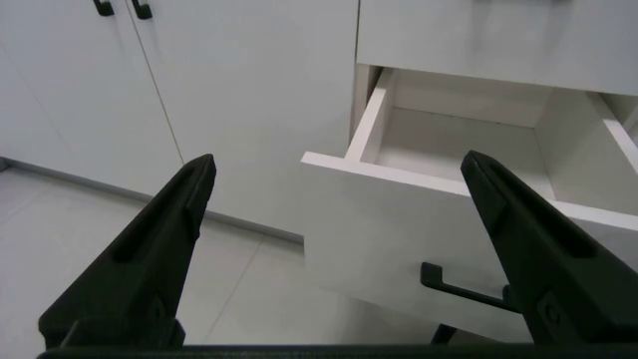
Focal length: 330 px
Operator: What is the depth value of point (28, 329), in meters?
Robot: 0.672 m
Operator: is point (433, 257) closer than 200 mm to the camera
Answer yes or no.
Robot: no
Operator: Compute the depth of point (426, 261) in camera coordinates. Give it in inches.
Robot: 13.0 in
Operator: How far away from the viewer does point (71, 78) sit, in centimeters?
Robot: 64.3 cm
